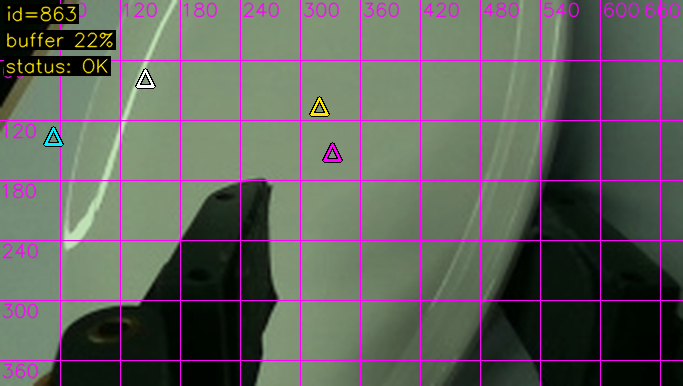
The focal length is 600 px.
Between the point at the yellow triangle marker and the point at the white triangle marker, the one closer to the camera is the point at the yellow triangle marker.
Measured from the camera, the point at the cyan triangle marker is 13 inches away.
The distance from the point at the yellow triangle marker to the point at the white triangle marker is 4 inches.
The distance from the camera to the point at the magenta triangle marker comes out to 6 inches.
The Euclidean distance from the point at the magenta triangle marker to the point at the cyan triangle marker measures 10 inches.
